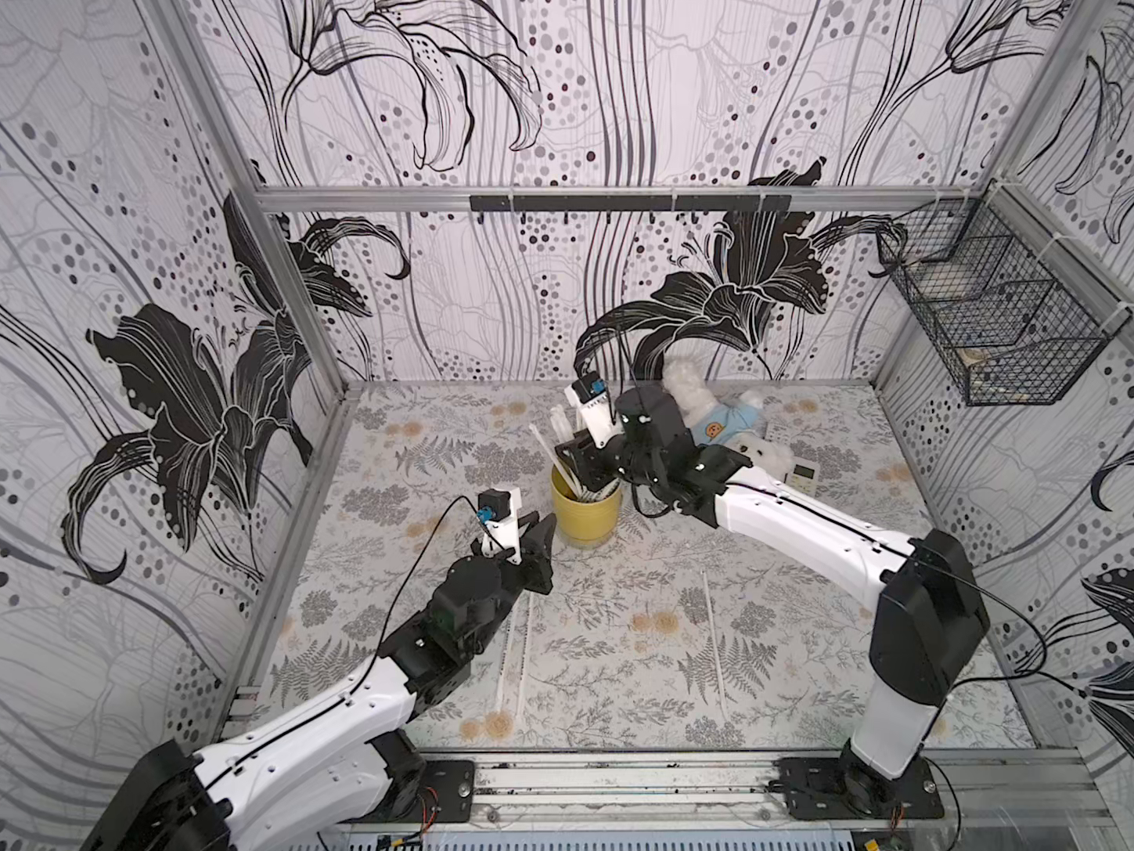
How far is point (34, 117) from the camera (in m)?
0.573
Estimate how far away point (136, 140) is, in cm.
70.9
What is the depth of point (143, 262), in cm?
72.3
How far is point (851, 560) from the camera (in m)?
0.496
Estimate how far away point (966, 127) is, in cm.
87.6
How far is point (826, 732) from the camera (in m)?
0.798
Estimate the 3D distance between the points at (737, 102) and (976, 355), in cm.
52.1
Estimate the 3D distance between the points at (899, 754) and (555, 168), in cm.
91.0
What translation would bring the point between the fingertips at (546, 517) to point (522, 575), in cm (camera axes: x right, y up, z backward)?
-2.4, -5.7, 9.4
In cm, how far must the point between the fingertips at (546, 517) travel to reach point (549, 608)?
21.2
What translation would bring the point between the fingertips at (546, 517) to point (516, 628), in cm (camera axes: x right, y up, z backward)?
-5.5, -19.0, -11.0
